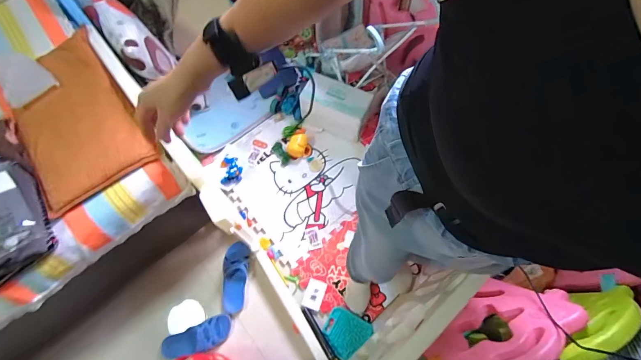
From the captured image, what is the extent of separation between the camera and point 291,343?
1.203 m

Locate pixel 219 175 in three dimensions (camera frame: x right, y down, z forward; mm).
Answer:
(-448, -18, 1420)

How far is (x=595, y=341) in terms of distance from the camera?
65.8cm

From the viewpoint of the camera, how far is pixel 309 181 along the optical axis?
4.651 ft

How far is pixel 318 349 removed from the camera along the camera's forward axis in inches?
46.27

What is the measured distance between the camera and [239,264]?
1.264 meters

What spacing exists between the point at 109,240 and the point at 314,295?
28.34 inches

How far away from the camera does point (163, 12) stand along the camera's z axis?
1613 mm

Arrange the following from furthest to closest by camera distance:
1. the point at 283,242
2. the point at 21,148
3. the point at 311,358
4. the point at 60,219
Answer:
the point at 283,242, the point at 311,358, the point at 21,148, the point at 60,219

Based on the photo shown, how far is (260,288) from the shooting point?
1284 millimetres

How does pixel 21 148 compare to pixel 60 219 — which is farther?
pixel 21 148

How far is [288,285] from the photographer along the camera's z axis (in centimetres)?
127.9

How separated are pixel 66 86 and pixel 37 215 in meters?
0.401

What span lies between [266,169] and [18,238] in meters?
0.855

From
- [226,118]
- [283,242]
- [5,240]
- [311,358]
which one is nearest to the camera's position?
[5,240]

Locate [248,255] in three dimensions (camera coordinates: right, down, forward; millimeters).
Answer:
(-289, 301, 1290)

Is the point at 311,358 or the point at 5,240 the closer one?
the point at 5,240

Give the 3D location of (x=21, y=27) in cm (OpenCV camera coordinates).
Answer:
(-113.9, -58.2, 121.3)

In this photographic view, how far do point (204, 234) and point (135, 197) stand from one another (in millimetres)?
458

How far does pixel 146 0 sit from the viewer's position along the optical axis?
5.453ft

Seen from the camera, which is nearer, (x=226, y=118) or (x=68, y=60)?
(x=68, y=60)

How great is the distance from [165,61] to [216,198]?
0.577m

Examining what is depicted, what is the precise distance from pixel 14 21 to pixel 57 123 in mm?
651
